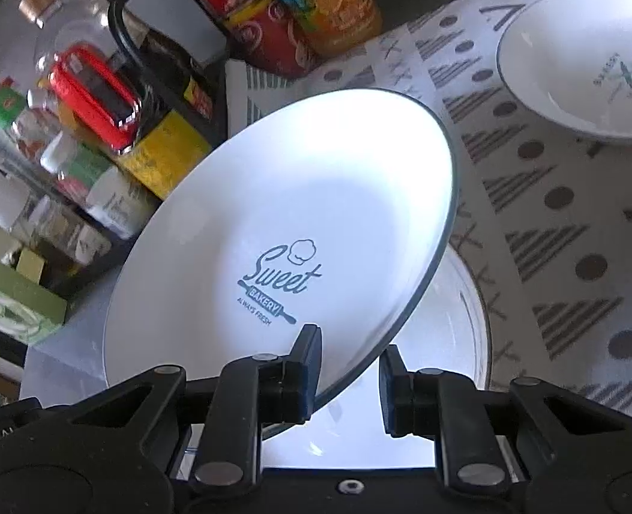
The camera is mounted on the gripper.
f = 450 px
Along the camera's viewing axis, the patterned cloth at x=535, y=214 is 9.4in out.
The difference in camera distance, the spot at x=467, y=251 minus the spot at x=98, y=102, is -2.7in.
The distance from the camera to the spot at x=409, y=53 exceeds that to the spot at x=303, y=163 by 6.1in.
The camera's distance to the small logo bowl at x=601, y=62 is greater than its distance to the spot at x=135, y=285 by 1.4in.
